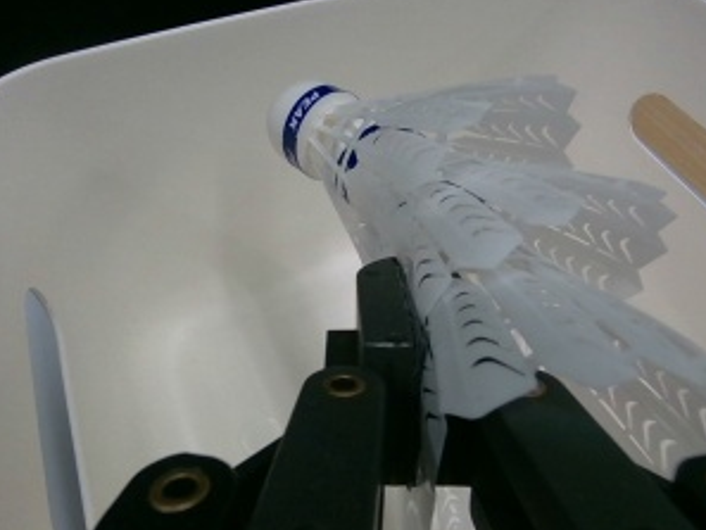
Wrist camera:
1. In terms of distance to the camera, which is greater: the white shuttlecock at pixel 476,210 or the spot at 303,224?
the spot at 303,224
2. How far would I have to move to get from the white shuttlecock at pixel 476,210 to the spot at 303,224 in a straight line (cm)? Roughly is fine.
about 18 cm
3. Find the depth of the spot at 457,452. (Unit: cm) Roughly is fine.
about 7 cm
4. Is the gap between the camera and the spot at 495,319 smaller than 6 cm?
no
